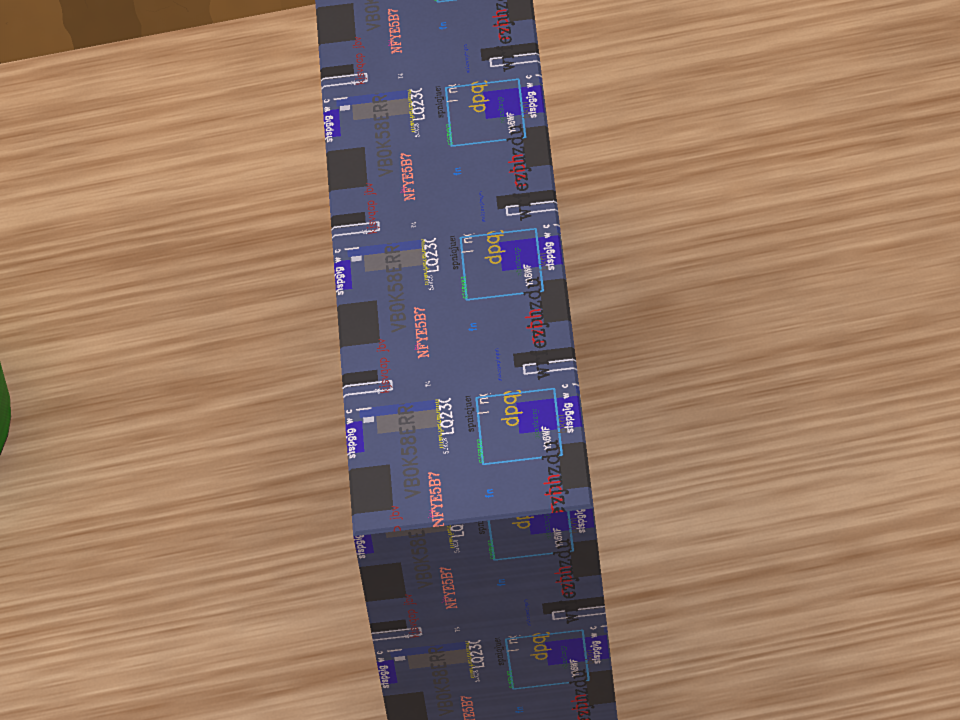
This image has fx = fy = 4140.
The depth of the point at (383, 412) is 99.4 cm.
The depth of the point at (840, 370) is 125.2 cm.
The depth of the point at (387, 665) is 101.1 cm.
